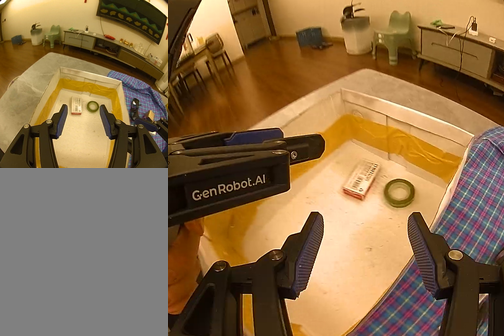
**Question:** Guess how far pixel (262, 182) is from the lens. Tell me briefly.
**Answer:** Pixel (262, 182) sits about 83 mm away.

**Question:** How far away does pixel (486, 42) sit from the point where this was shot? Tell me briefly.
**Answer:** I'd say 819 mm.

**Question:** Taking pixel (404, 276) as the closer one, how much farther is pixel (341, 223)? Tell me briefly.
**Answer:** Roughly 71 mm.

